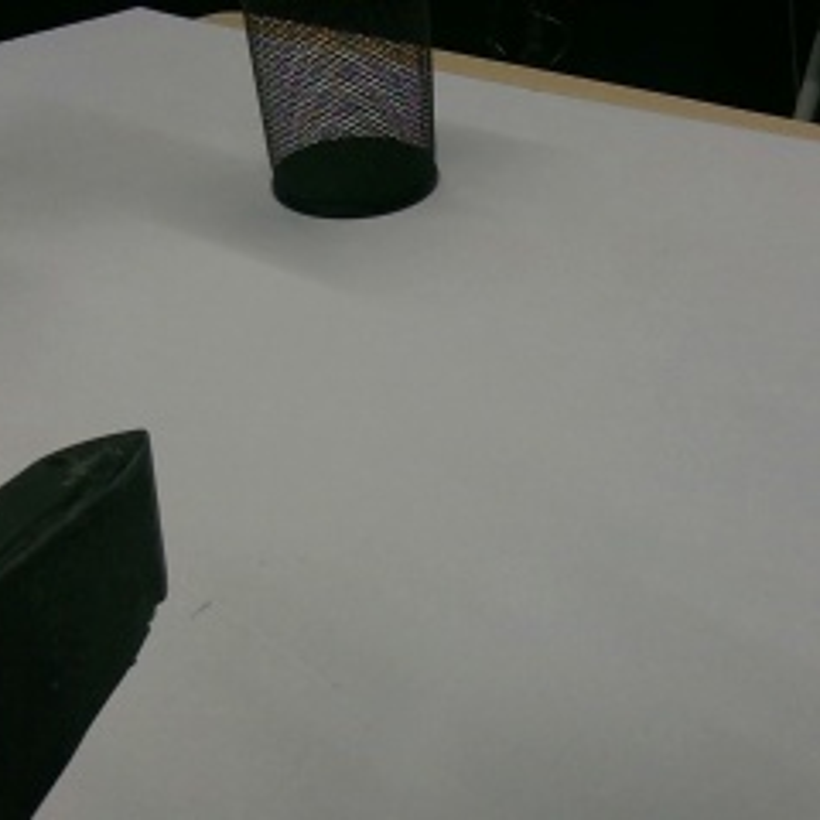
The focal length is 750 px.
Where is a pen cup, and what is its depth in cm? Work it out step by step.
Location: (343, 93)
Endpoints: (260, 110), (431, 105)
Size in pixels = √((431 - 260)² + (110 - 105)²) = 171 px
Real size ≈ 7.6 cm
Distance = focal length × real size / size in pixels = 750 × 7.6 / 171 = 33.3 cm
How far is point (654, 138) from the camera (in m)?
0.408
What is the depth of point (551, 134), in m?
0.414
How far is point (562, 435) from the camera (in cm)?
23.5
